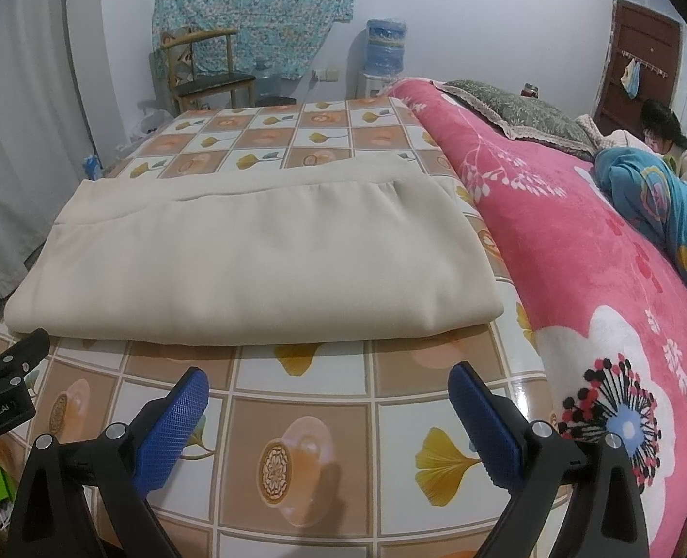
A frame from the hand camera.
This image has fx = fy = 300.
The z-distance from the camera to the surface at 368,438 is 17 centimetres.
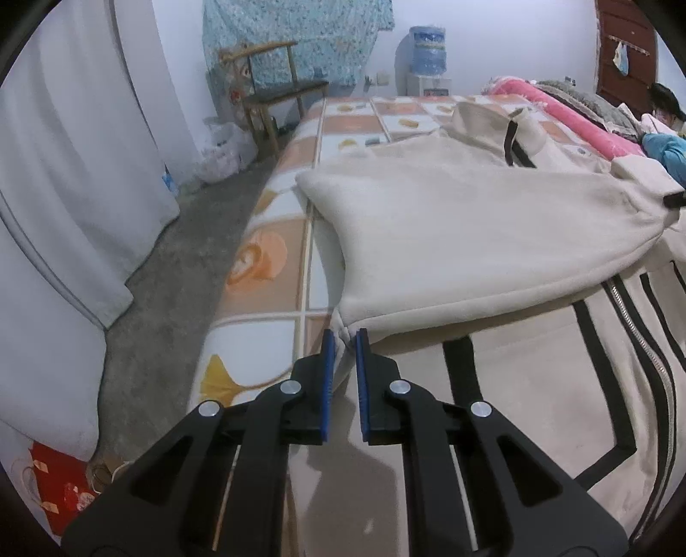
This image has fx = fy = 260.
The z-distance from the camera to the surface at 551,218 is 17 centimetres.
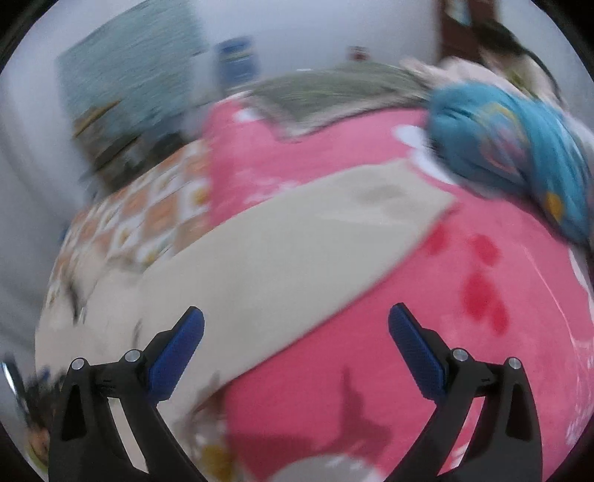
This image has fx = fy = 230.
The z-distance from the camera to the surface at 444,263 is 20 centimetres.
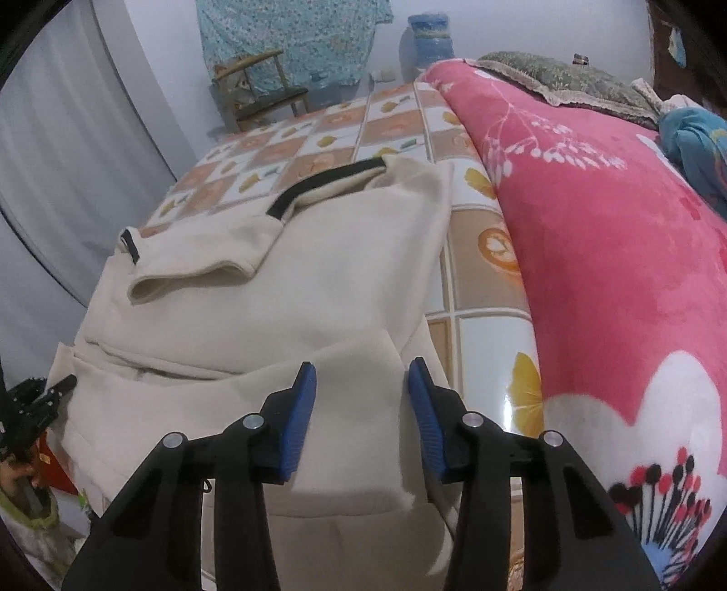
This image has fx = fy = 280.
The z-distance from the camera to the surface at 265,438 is 7 centimetres.
